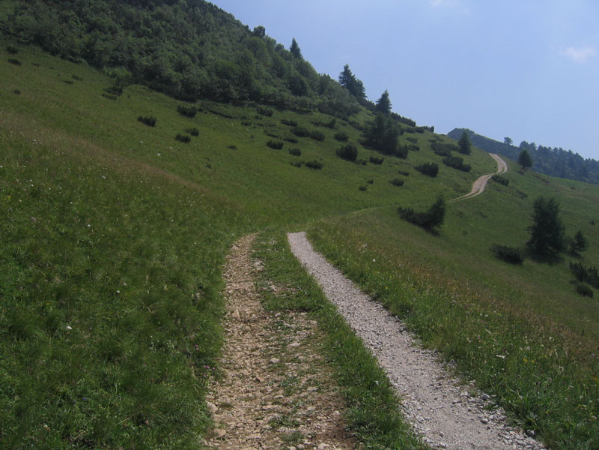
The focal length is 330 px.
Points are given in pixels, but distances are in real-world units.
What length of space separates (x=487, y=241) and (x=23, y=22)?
106 metres

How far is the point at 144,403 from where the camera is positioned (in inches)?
215

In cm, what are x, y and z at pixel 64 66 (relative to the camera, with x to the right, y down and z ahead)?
(-4907, -3300, 6844)

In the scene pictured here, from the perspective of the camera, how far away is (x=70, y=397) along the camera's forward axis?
16.3ft

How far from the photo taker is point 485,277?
30719 millimetres

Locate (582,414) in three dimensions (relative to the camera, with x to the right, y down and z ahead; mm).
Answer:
(5083, 3391, 5891)

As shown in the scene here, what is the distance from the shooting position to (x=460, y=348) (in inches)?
320

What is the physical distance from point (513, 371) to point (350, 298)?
5960 millimetres

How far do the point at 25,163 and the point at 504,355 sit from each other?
17.5 meters

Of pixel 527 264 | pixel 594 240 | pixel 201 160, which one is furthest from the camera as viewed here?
pixel 594 240

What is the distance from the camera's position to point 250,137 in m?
69.4

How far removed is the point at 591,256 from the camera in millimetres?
61781

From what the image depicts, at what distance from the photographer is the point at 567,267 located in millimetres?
55656

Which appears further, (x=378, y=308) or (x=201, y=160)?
(x=201, y=160)

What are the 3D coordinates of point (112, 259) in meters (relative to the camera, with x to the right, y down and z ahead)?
(-5.41, 1.01, 9.52)

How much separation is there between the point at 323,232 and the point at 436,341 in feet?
50.1

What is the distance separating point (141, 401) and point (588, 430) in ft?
24.6

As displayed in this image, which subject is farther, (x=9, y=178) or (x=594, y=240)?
(x=594, y=240)

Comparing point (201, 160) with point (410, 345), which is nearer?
point (410, 345)

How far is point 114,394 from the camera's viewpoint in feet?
17.7

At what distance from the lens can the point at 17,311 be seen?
231 inches

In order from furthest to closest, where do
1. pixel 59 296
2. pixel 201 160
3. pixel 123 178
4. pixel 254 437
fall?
pixel 201 160
pixel 123 178
pixel 59 296
pixel 254 437

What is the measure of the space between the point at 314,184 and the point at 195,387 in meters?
47.6
